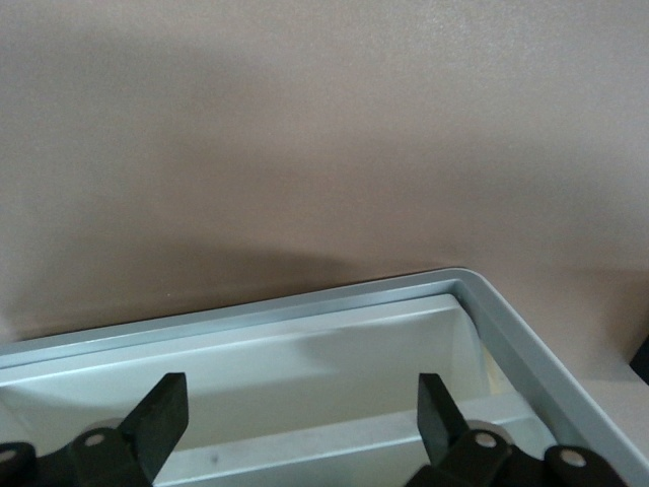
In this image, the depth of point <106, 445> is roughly 4.0 inches.
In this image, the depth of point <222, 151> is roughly 7.0 inches.
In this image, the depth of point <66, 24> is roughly 6.0 inches.
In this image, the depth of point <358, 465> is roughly 5.5 inches.
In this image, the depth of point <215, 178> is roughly 7.2 inches.
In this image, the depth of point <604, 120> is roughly 7.3 inches.
